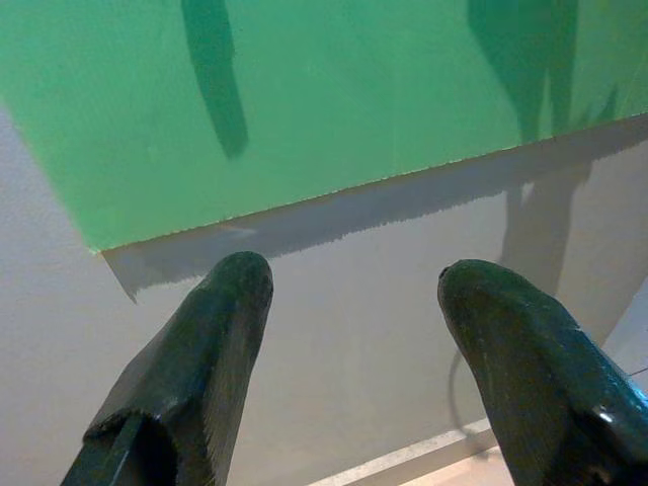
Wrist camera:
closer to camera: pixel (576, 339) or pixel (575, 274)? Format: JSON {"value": "pixel (576, 339)"}
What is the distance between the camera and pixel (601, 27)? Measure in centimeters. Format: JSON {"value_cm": 29.3}
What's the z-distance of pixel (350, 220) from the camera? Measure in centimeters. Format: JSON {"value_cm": 34.2}
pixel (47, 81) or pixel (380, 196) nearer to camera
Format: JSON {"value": "pixel (47, 81)"}
